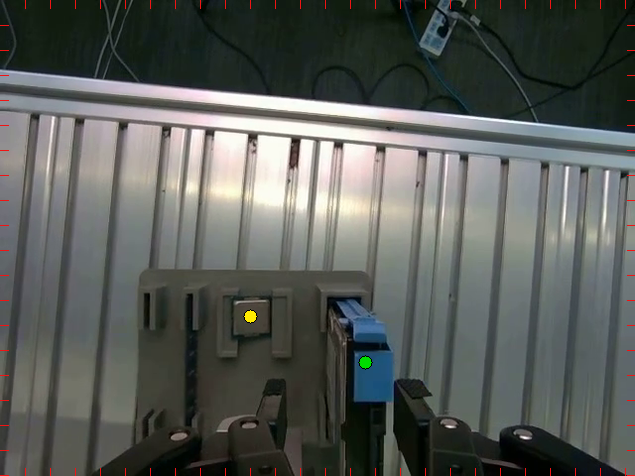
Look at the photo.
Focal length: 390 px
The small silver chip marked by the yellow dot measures 32 mm across.
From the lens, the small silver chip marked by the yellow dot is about 343 mm away.
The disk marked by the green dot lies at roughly 204 mm from the camera.
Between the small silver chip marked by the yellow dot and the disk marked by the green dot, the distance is 162 mm.
